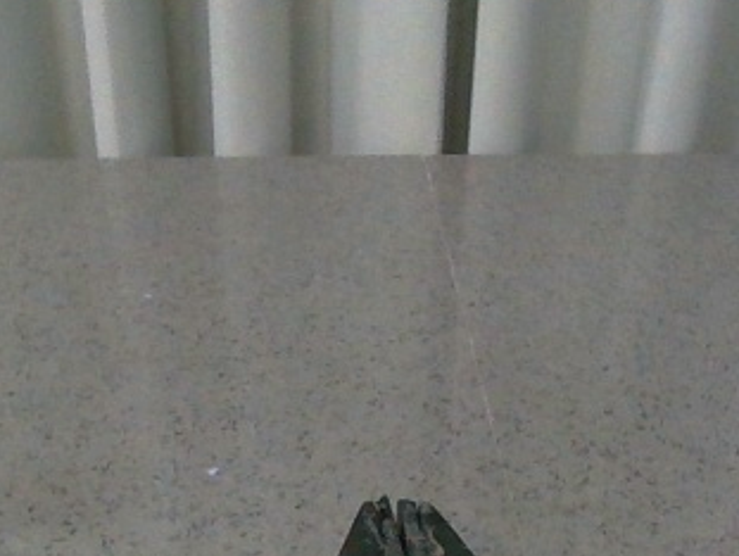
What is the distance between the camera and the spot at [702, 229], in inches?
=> The depth of the spot at [702, 229] is 22.2 in.
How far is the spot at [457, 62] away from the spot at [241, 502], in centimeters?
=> A string stretched from the spot at [457, 62] to the spot at [241, 502] would measure 42.5 cm.
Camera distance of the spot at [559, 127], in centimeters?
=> The range from the camera to the spot at [559, 127] is 70.6 cm.
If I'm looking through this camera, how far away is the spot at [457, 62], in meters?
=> The depth of the spot at [457, 62] is 0.679 m.
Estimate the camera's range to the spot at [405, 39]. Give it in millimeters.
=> Along the camera's viewing axis, the spot at [405, 39] is 653 mm out.
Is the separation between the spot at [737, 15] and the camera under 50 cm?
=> no
